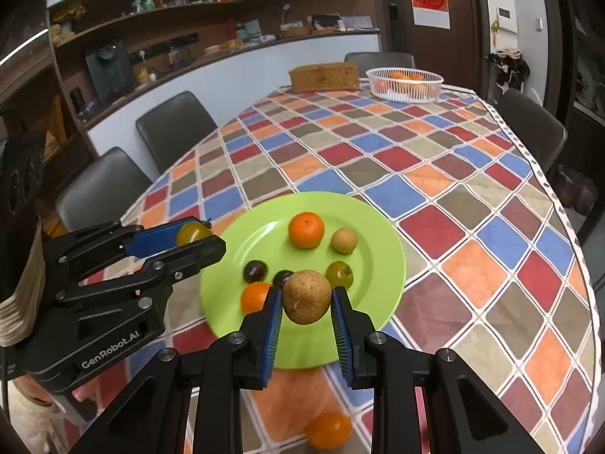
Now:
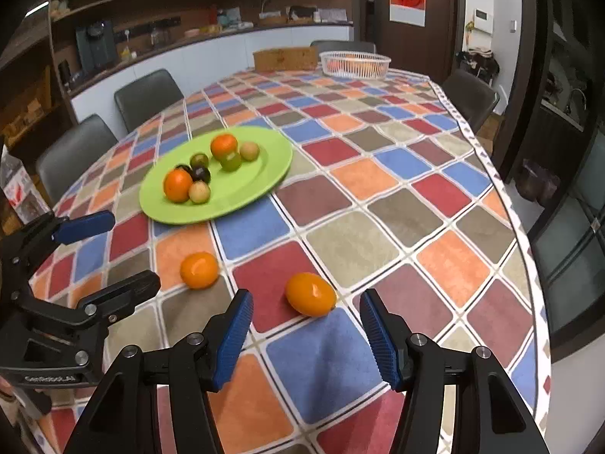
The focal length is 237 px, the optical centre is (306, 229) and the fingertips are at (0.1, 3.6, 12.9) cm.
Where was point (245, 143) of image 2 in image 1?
[337, 229]
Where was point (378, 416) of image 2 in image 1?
out of view
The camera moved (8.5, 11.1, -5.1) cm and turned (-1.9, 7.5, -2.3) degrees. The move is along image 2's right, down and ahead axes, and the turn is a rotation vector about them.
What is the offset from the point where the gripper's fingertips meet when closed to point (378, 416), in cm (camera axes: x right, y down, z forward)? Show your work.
Same point in image 1: out of view, so can't triangulate
Depth: about 11.7 cm
Right of the camera: about 4.8 cm
Down from the camera: about 12.6 cm
Offset = (right, down, depth) - fingertips = (4.8, 12.6, 11.7) - (0.1, 3.6, 12.9) = (4.7, 9.0, -1.2) cm
Between the fingers? no
